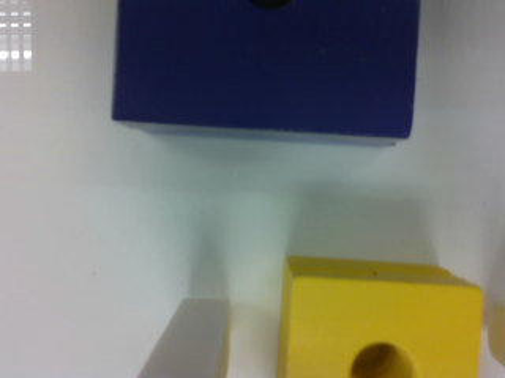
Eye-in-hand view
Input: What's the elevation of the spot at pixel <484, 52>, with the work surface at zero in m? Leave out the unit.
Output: 0.000
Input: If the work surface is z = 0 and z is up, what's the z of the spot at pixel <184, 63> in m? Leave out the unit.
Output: 0.028
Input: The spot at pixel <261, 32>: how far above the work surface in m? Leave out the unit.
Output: 0.028
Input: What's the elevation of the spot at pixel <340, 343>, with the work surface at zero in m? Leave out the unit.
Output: 0.029
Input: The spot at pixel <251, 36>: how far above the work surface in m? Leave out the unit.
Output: 0.028
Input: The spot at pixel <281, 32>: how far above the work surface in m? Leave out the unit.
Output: 0.028
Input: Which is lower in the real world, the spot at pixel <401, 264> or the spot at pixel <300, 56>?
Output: spot at pixel <401, 264>
